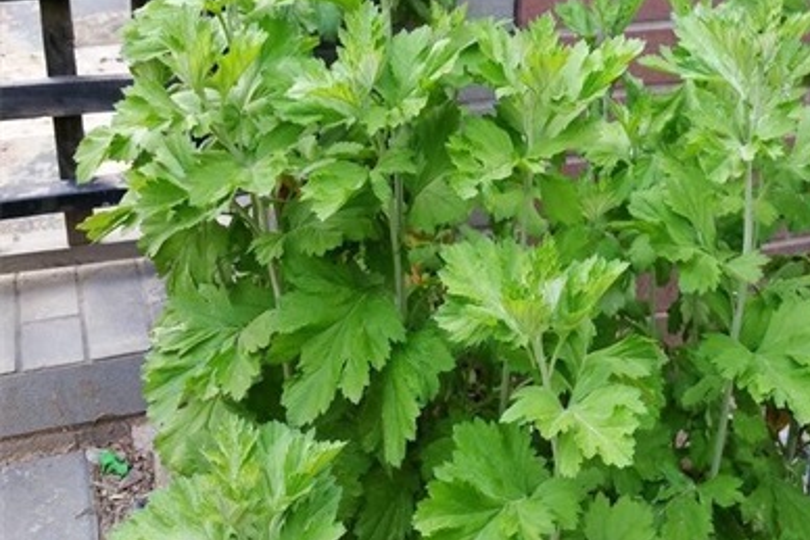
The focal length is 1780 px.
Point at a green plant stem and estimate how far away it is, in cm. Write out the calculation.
Pixel: (735, 322)
Endpoints: (715, 476), (752, 163)
Span in pixels = sqrt((752 - 715)**2 + (476 - 163)**2) = 315 px
Real span ~ 31.3 cm
Depth = focal length * real span / span in pixels = 1780 * 31.3 / 315 = 176.9 cm
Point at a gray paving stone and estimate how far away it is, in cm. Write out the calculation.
Pixel: (113, 309)
Endpoints: (109, 263), (120, 353)
Span in pixels = sqrt((120 - 109)**2 + (353 - 263)**2) = 91 px
Real span ~ 13.6 cm
Depth = focal length * real span / span in pixels = 1780 * 13.6 / 91 = 266.0 cm
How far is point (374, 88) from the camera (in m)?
1.716
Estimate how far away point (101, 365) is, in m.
2.569
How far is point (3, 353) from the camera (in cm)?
255.3
